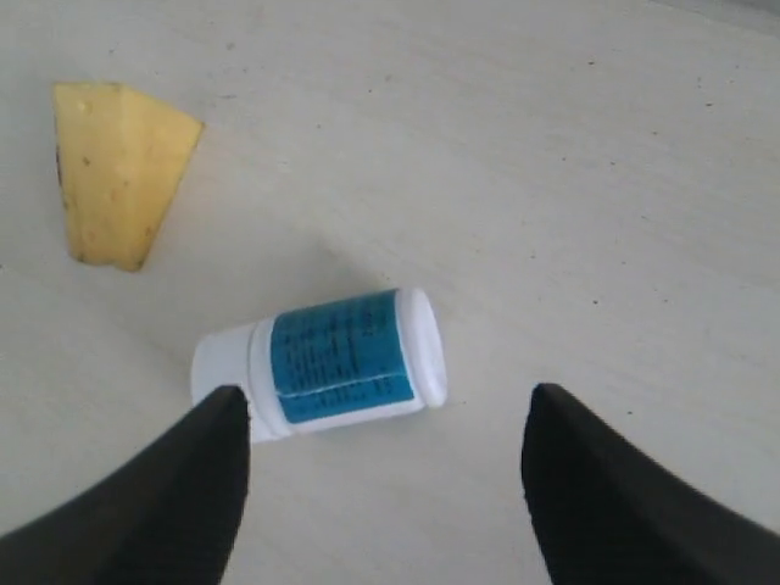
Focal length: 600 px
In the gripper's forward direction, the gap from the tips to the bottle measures 0.046 m.
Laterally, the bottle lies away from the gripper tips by 0.006 m left.
